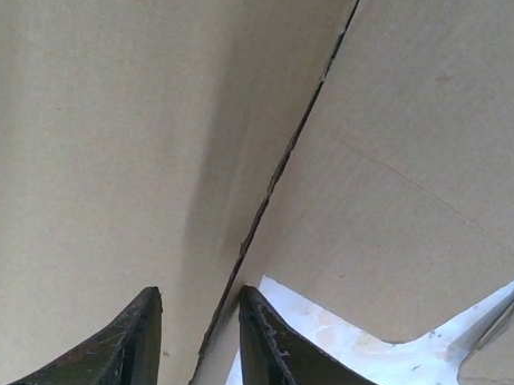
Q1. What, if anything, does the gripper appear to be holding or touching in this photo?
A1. Possibly the edge of a brown, cardboard-like sheet

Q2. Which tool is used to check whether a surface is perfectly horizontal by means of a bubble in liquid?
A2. A spirit level

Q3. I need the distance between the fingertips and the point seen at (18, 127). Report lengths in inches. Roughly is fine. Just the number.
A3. 3

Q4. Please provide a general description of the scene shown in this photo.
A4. The photo shows a close view of plain brown surfaces that resemble cardboard, with a dark, slightly uneven gap running diagonally between them. Two black gripper fingers reach in from the bottom edge. Part of a whitish surface with small dark specks is visible at the lower right.

